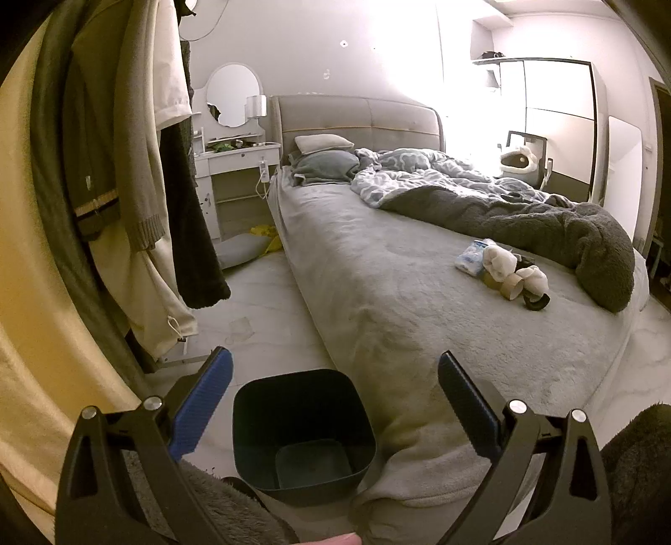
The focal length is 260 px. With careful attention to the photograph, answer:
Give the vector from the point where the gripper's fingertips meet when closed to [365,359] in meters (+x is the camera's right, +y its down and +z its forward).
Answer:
(0.059, 0.114, 0.318)

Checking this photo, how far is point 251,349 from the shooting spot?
880 mm

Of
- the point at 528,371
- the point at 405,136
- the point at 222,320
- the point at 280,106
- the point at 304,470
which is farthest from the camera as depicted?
the point at 405,136

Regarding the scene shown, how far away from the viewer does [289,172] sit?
1500 mm

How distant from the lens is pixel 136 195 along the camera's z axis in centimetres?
30.4

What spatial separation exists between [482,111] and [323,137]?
191.7cm

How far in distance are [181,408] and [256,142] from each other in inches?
78.33

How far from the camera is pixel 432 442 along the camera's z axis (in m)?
0.260

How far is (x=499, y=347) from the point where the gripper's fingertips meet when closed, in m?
0.263

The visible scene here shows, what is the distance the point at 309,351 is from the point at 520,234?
0.747 metres

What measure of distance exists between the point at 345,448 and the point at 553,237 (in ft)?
2.341

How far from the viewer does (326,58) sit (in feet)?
5.048

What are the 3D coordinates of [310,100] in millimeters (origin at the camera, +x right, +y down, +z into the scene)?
(-169, -1338, 1609)

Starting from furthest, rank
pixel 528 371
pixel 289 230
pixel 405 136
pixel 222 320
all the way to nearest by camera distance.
1. pixel 405 136
2. pixel 289 230
3. pixel 222 320
4. pixel 528 371

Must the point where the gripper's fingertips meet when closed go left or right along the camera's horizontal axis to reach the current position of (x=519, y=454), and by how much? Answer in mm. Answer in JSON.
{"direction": "right", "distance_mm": 49}

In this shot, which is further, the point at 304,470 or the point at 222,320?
the point at 222,320

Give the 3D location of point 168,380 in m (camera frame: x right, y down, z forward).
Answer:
(-0.578, 0.360, 0.716)

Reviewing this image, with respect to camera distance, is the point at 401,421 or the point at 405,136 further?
the point at 405,136

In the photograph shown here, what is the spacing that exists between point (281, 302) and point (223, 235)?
95.6 cm

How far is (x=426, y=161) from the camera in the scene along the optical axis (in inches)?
63.15

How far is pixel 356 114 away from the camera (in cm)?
171.8

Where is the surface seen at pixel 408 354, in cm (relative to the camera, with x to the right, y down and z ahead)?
(10.6, 10.9, 34.5)

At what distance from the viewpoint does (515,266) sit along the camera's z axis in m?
0.357

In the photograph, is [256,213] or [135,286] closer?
[135,286]

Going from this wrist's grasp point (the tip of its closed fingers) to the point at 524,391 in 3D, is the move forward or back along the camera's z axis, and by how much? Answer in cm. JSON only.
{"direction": "forward", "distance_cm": 8.0}

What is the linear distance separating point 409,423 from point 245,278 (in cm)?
117.9

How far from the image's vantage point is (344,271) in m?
0.581
